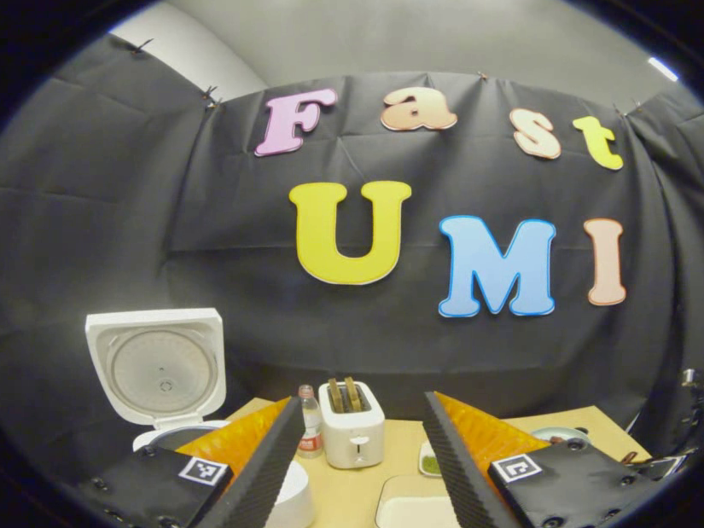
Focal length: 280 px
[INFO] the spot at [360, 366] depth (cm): 75.7
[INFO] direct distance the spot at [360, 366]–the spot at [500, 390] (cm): 45.4
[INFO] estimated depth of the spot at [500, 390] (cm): 66.6
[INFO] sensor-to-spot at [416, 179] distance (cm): 76.3
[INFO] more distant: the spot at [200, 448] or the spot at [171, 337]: spot at [171, 337]
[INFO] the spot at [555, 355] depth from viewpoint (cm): 63.1
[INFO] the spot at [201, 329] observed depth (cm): 43.2
